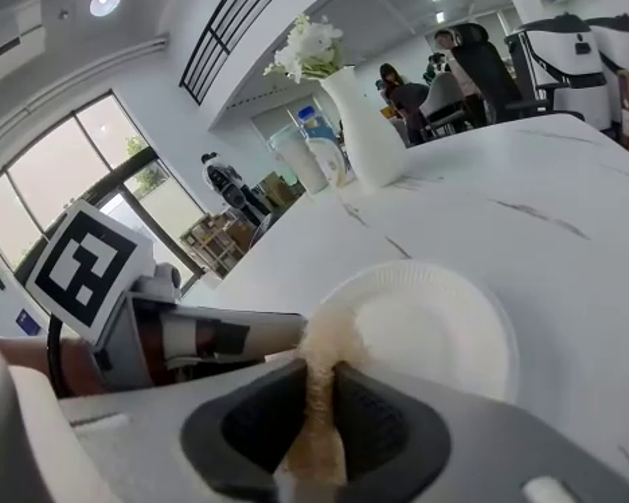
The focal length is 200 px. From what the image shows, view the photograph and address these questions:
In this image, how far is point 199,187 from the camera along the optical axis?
371.2 cm

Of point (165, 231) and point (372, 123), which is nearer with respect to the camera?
point (372, 123)

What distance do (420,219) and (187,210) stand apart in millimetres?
4584

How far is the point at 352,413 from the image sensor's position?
7.8 cm

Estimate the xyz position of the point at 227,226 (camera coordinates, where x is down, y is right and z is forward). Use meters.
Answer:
(-0.432, -1.486, 3.324)

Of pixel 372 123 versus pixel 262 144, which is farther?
pixel 262 144

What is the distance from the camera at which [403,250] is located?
0.20 meters

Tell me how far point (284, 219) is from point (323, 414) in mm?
473

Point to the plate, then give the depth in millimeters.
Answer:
(434,327), 118 millimeters

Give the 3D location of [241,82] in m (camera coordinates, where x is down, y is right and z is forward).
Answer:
(-2.874, -1.256, 2.791)

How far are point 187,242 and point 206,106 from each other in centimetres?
299.4

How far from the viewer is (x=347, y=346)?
99 mm

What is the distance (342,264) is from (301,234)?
16.0cm

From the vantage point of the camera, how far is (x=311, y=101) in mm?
5485

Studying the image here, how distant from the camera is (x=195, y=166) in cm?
365.1

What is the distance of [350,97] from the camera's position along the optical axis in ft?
0.90

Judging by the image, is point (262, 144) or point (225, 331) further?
point (262, 144)

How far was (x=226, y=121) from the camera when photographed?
402.4 cm
